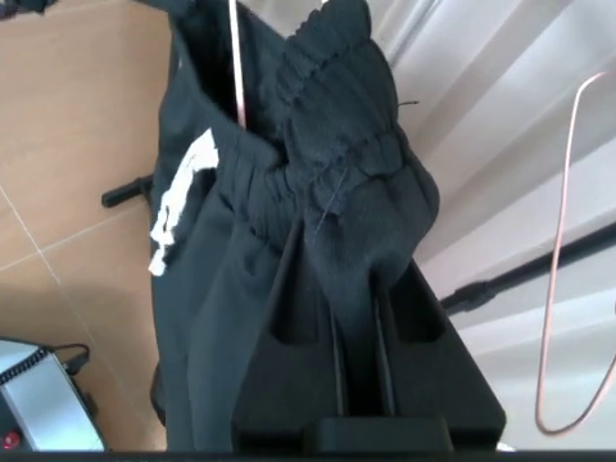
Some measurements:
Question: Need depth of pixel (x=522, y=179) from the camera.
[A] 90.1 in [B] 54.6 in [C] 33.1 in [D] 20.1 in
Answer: [C]

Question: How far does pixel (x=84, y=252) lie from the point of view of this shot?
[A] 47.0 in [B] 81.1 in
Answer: [A]

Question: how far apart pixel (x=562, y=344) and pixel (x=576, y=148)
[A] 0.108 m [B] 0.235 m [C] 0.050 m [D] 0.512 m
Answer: [D]

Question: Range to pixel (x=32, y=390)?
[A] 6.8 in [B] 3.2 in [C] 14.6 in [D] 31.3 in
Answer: [D]

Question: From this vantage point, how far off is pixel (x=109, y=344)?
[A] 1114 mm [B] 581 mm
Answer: [A]

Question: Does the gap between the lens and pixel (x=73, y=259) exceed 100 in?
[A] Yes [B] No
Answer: [B]

